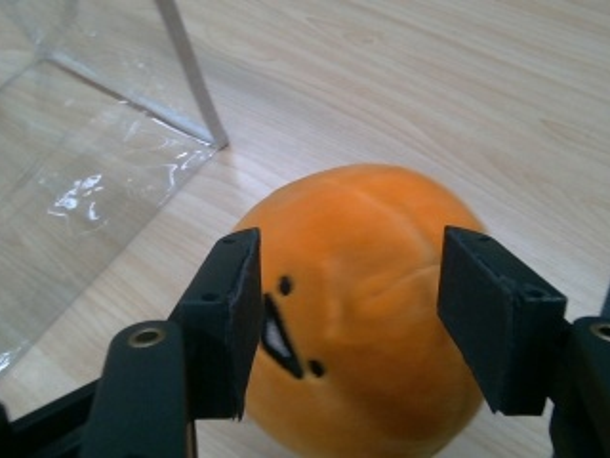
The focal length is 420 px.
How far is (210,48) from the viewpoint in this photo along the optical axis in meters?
0.362

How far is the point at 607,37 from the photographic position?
34.9 centimetres

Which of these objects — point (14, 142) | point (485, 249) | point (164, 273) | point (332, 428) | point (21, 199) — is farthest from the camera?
point (14, 142)

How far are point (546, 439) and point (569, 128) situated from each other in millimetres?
220

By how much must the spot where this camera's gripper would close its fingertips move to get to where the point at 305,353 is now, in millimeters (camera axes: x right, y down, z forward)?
(-11, 31, 13)

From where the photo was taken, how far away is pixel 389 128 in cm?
31.3

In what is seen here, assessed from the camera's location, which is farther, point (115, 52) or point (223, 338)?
point (115, 52)

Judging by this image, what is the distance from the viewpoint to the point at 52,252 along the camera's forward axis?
277 mm

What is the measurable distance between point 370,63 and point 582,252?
21.4 cm

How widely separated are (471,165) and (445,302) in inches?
8.70

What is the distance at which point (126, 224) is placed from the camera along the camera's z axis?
0.933 feet

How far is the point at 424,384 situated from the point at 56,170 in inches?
11.92

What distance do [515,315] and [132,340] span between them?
64 millimetres

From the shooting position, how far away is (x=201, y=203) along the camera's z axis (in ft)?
0.949

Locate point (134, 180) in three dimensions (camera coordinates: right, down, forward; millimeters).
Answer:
(-122, -35, 301)

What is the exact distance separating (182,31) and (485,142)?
219mm

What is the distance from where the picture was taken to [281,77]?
13.47 inches

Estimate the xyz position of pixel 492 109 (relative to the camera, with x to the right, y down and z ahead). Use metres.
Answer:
(0.146, -0.093, 0.317)

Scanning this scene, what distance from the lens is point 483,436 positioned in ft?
0.716

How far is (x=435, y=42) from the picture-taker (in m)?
0.353

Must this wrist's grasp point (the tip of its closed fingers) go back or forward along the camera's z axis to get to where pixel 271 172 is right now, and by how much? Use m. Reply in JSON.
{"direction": "forward", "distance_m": 0.187}

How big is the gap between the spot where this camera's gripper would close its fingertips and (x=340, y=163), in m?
0.197

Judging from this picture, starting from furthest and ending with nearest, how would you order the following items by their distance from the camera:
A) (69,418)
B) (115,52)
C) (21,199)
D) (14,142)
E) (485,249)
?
(115,52) > (14,142) > (21,199) > (485,249) > (69,418)

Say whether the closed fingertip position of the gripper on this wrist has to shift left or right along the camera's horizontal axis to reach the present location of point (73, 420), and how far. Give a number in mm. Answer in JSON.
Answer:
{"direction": "left", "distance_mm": 47}

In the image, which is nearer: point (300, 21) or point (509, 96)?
point (509, 96)

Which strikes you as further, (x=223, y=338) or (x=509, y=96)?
(x=509, y=96)

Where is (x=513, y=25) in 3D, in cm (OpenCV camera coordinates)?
(18.5, -18.0, 35.9)
